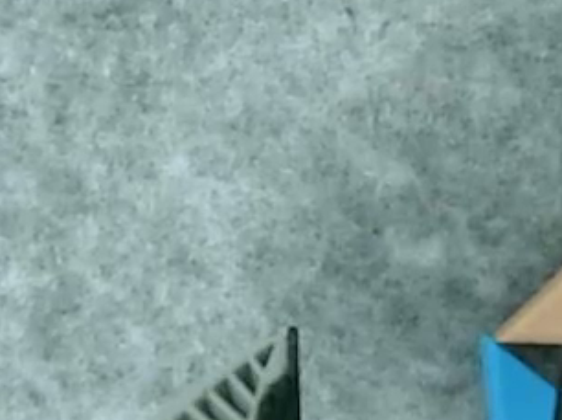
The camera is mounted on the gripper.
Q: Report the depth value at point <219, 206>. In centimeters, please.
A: 14.0 centimeters
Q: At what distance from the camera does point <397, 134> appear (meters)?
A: 0.136 meters
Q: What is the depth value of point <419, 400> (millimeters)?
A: 137 millimeters
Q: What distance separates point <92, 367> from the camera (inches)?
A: 5.7 inches
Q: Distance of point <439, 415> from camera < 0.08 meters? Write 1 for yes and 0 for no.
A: 0
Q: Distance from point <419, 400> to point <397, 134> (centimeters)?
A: 4.5 centimeters
